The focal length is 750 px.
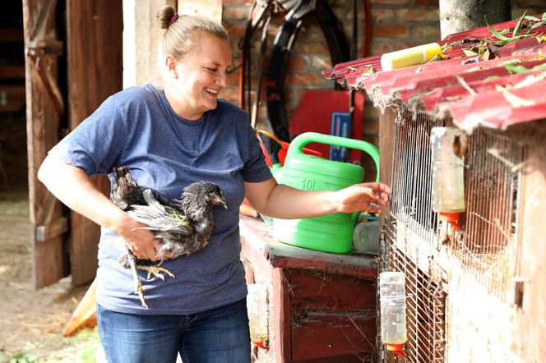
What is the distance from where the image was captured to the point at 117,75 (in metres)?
5.71

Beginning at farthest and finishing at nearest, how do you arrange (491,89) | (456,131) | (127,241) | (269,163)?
(269,163) → (127,241) → (456,131) → (491,89)

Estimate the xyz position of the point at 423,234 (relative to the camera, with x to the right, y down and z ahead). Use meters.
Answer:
(0.45, 0.16, 2.21)

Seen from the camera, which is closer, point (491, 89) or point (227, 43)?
point (491, 89)

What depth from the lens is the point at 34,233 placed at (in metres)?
5.55

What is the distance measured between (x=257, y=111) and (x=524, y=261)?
331cm

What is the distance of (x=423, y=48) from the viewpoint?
242cm

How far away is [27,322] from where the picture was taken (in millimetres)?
5078

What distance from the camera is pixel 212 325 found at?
2.38 meters

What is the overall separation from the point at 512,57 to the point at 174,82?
3.35ft

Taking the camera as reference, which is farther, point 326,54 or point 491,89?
point 326,54

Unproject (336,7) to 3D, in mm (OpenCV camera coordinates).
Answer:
(410, -1119, 4801)

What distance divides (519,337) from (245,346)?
1.07 meters

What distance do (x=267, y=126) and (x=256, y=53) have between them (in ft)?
1.54

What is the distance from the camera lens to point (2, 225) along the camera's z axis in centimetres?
769

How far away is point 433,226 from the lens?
2.14 m

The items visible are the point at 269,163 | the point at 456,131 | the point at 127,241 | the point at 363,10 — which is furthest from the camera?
the point at 363,10

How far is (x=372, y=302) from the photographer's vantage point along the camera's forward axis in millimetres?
2934

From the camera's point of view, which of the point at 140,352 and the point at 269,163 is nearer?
the point at 140,352

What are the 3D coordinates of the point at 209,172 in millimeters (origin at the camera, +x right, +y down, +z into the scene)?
(-198, -27, 2318)

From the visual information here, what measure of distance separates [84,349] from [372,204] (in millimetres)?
2651

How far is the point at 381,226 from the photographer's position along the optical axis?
8.86ft
